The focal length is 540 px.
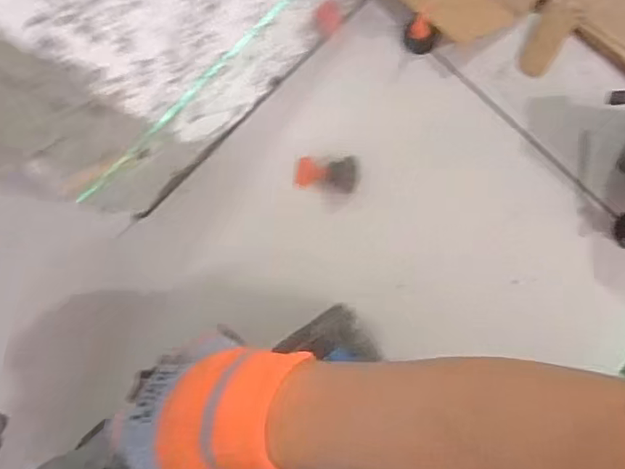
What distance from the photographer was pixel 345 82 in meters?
0.485

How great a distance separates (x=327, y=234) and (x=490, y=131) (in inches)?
6.99

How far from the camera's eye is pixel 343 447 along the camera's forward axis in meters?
0.274

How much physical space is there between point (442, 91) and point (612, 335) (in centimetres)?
26.3

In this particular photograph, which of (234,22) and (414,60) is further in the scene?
(414,60)

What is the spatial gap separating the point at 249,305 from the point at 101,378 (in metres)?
0.132

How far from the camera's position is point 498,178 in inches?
18.56

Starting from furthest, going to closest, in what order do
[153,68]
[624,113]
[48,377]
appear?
1. [48,377]
2. [624,113]
3. [153,68]

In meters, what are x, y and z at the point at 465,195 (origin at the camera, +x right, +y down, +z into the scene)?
(0.144, -0.036, 0.482)

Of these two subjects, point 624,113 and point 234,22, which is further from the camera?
point 624,113

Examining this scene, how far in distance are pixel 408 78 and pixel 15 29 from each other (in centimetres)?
32.1

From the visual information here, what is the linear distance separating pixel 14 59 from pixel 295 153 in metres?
0.258

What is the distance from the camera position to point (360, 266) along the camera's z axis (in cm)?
49.3

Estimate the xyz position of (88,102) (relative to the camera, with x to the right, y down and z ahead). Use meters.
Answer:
(-0.124, -0.078, 0.326)

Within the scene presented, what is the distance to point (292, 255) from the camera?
495 mm

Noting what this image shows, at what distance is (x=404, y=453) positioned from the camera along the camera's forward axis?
0.264m

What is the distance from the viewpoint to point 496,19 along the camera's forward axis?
1.490 feet

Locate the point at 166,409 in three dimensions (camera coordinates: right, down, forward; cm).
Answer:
(-7.4, 9.1, 32.5)

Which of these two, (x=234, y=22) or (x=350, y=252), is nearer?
(x=234, y=22)

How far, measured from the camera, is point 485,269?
1.551 ft

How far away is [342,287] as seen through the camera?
49.3 centimetres

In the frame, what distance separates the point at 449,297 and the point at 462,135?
149mm

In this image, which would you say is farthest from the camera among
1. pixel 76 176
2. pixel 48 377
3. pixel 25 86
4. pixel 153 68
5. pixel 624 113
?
pixel 48 377
